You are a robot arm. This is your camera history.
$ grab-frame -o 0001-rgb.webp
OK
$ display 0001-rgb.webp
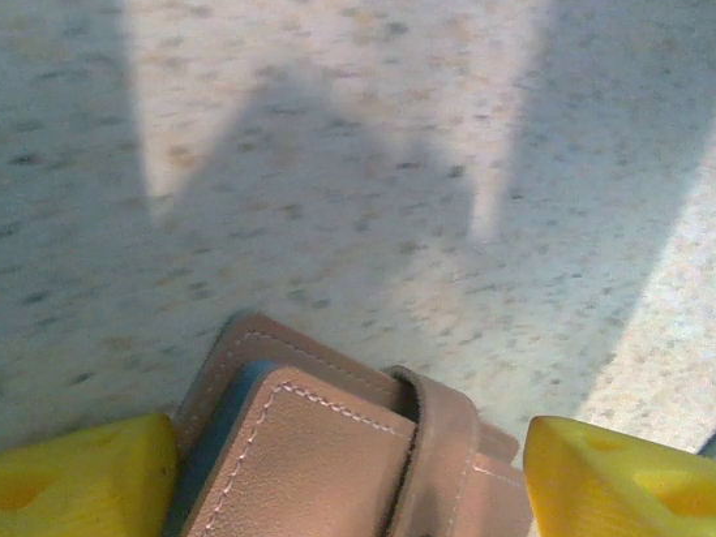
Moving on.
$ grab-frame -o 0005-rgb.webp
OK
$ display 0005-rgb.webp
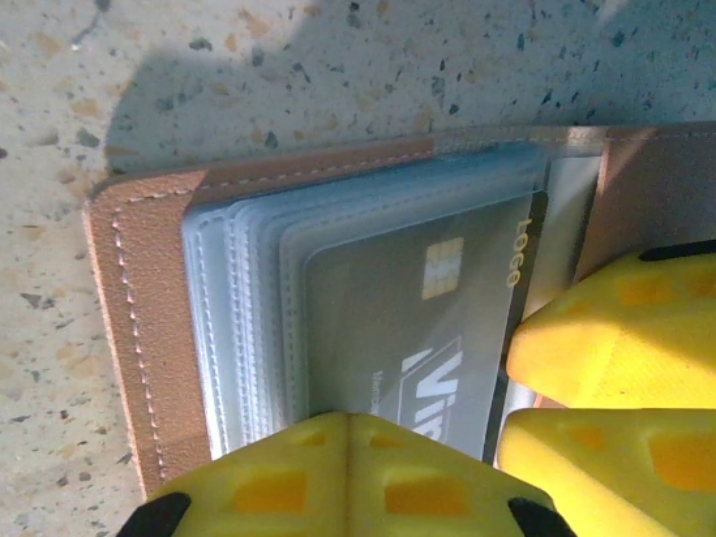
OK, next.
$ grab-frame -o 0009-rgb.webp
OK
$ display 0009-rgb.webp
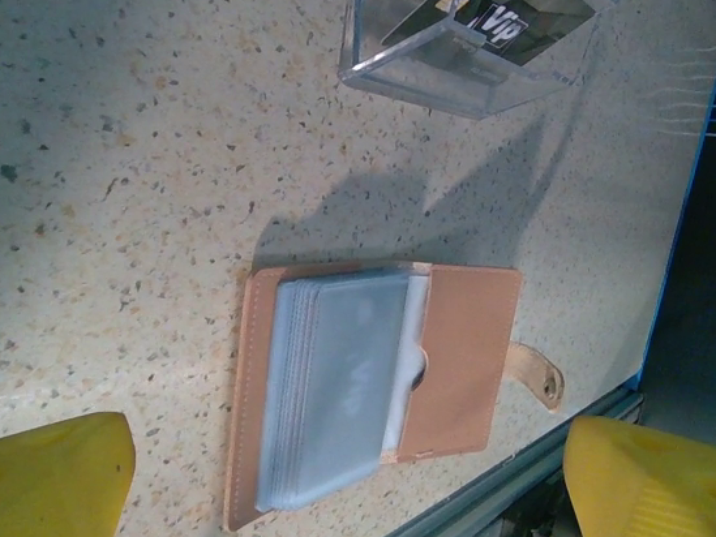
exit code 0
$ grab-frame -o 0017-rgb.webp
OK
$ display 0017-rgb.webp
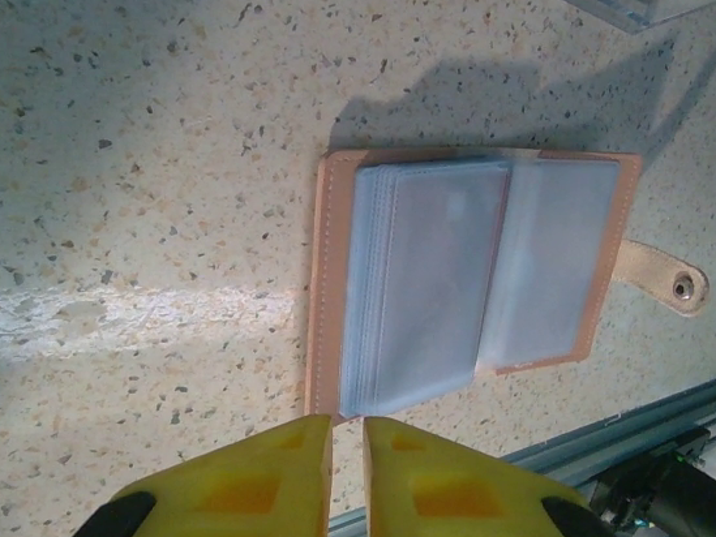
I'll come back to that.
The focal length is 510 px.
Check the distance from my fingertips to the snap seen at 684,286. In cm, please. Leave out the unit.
19.3
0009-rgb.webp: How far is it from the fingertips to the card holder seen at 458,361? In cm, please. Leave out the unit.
17.8
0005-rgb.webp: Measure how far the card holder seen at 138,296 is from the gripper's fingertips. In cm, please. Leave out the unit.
4.6
